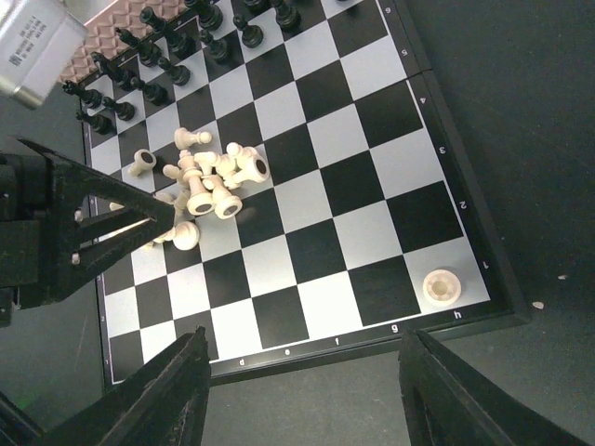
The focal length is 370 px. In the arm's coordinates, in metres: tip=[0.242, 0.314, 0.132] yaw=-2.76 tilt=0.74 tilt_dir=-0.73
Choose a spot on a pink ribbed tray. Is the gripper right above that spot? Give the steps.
Pink ribbed tray: at (104, 32)
Where the gripper would land: (380, 323)
Gap right in the picture ≈ -0.209 m
Gap up in the picture ≈ 0.226 m
Picture right, in the arm's axes = (cos(yaw), sin(yaw)) = (cos(-2.76), sin(-2.76)) = (-0.928, -0.372)
Picture up, in the arm's axes = (-sin(yaw), cos(yaw)) = (0.372, -0.928)
Move = gap right * picture right + gap up * picture up = -0.209 * (-0.928, -0.372) + 0.226 * (0.372, -0.928) = (0.278, -0.132) m
Target = tip + move = (0.242, 0.314) + (0.278, -0.132) = (0.520, 0.182) m
Length of the move = sqrt(0.278^2 + (-0.132)^2) = 0.308 m
Lined up (within 0.02 m)? 0.308 >= 0.02, so no
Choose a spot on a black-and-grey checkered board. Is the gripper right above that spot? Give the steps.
Black-and-grey checkered board: at (317, 269)
Where the gripper would land: (380, 323)
Gap right in the picture ≈ -0.034 m
Gap up in the picture ≈ 0.029 m
Picture right, in the arm's axes = (cos(yaw), sin(yaw)) = (cos(-2.76), sin(-2.76)) = (-0.928, -0.372)
Picture up, in the arm's axes = (-sin(yaw), cos(yaw)) = (0.372, -0.928)
Move = gap right * picture right + gap up * picture up = -0.034 * (-0.928, -0.372) + 0.029 * (0.372, -0.928) = (0.042, -0.014) m
Target = tip + move = (0.242, 0.314) + (0.042, -0.014) = (0.284, 0.300) m
Length of the move = sqrt(0.042^2 + (-0.014)^2) = 0.044 m
Lined up (within 0.02 m)? 0.044 >= 0.02, so no
